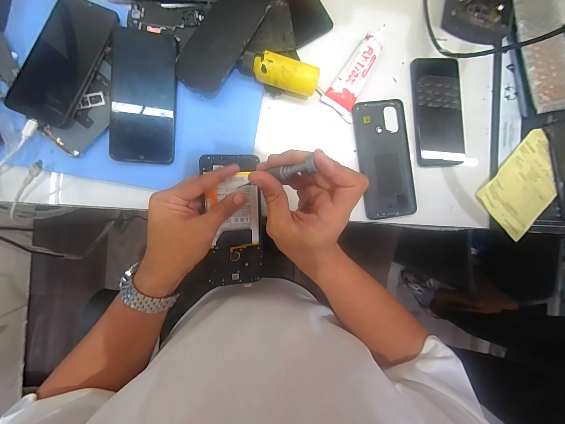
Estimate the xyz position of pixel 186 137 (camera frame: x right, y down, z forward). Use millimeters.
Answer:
(-123, -96, 329)

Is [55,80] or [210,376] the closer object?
[210,376]

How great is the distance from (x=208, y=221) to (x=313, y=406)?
200 millimetres

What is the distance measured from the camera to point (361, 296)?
1.053 feet

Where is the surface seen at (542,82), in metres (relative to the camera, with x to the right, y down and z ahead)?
(0.394, -0.196, 0.386)

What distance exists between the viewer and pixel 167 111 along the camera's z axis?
320 mm

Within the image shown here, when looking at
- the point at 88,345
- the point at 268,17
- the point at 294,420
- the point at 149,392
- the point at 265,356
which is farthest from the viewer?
the point at 268,17

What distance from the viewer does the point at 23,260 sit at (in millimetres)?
392

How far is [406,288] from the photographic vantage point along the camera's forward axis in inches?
47.04

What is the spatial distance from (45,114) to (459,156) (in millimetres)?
561

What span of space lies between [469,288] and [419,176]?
54.6cm

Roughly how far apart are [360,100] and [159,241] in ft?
1.056

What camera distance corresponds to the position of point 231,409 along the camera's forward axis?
205mm

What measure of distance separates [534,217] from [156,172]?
56.9cm

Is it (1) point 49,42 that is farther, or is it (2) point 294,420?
(1) point 49,42

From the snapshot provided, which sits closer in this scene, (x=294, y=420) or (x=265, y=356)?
(x=294, y=420)

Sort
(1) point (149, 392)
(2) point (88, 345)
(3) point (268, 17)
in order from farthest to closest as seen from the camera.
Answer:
(3) point (268, 17), (2) point (88, 345), (1) point (149, 392)

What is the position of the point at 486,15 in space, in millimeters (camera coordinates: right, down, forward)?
(306, -296, 384)

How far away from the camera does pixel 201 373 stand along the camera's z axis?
0.238 metres

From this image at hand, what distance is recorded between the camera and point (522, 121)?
0.408 m

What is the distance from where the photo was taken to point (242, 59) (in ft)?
1.028

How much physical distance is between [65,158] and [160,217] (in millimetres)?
155

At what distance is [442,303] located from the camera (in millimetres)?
889
